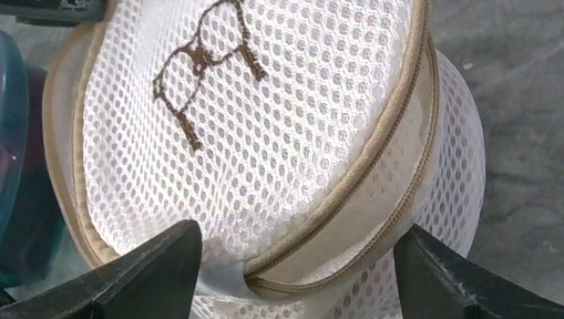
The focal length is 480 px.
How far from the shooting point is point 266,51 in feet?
0.491

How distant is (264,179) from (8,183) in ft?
1.026

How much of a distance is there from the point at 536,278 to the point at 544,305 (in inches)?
4.70

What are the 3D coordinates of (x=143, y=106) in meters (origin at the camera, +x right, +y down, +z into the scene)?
(-0.051, -0.020, 0.184)

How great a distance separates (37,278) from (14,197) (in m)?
0.117

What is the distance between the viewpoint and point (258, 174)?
0.143m

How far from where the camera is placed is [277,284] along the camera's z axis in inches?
5.22

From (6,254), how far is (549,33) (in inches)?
16.75

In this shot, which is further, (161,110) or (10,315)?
(161,110)

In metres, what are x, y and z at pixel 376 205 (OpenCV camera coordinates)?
(0.025, 0.012, 0.126)

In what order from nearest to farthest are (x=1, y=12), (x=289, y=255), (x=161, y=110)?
(x=289, y=255), (x=161, y=110), (x=1, y=12)

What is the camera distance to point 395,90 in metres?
0.124

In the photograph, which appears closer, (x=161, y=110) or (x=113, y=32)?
(x=161, y=110)

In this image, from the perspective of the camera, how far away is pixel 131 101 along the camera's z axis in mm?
190

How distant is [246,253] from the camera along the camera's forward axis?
0.450ft

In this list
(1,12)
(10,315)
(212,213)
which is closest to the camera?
(10,315)

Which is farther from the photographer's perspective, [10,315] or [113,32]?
[113,32]

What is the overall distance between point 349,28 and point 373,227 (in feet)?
0.185

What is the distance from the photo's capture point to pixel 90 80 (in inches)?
8.19

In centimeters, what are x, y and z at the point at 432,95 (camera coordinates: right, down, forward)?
(4.1, -1.7, 12.7)

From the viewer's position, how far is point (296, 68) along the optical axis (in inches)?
5.60

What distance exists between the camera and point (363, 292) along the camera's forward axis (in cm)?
14.7

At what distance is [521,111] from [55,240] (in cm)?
41.6
